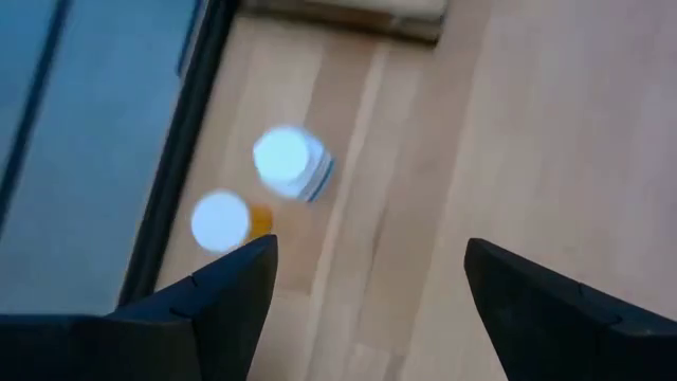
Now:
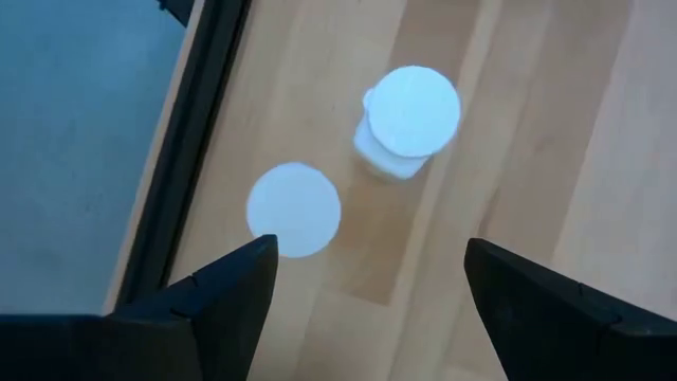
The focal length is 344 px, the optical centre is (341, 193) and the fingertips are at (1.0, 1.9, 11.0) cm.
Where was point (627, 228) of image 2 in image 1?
[490, 226]
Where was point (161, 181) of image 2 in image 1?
[151, 210]
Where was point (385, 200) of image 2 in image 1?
[303, 217]
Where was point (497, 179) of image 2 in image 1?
[387, 196]
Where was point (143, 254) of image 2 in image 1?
[136, 269]
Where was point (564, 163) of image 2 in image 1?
[436, 180]
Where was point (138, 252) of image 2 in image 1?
[132, 270]
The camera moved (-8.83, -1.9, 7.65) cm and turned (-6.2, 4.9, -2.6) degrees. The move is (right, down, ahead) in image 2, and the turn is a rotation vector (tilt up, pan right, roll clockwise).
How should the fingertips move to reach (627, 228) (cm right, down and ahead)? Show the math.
Same point in image 1: (490, 226)
Lens distortion: small
Corrected for the turn = (490, 226) rotated by (6.2, -4.9, 2.6) degrees = (455, 194)
Disparity in x = 455 - 627 = -172 px
Pixels from centre = 455 - 341 = 114 px
Depth = (focal length * move right - pixels from centre * move ahead) / disparity = (344 * (-8.83) - 114 * 7.65) / (-172) = (-3037.52 - 872.1) / (-172) = -3909.62 / (-172) = 22.7 cm
Right of the camera ~ 19.2 cm
Down from the camera ~ 2.3 cm
From the fingertips = (right, down, depth) - fingertips = (19.2, 2.3, 22.7) - (1.0, 1.9, 11.0) = (18.2, 0.4, 11.7) cm
If I closed now, would that point be between the fingertips? no
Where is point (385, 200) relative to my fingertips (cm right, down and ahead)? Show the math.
Same point in image 1: (303, 217)
Lens distortion: small
Corrected for the turn = (303, 217) rotated by (6.2, -4.9, 2.6) degrees = (273, 177)
Disparity in x = 273 - 385 = -112 px
Pixels from centre = 273 - 341 = -68 px
Depth = (focal length * move right - pixels from centre * move ahead) / disparity = (344 * (-8.83) - (-68) * 7.65) / (-112) = (-3037.52 - (-520.2)) / (-112) = -2517.32 / (-112) = 22.5 cm
Right of the camera = (x - centre x) * depth / focal length = (385 - 341) * 22.5 / 344 = 2.9 cm
Down from the camera = (y - centre y) * depth / focal length = (200 - 193) * 22.5 / 344 = 0.5 cm
From the fingertips = (right, down, depth) - fingertips = (2.9, 0.5, 22.5) - (1.0, 1.9, 11.0) = (1.9, -1.4, 11.5) cm
If I closed now, would that point be between the fingertips? no
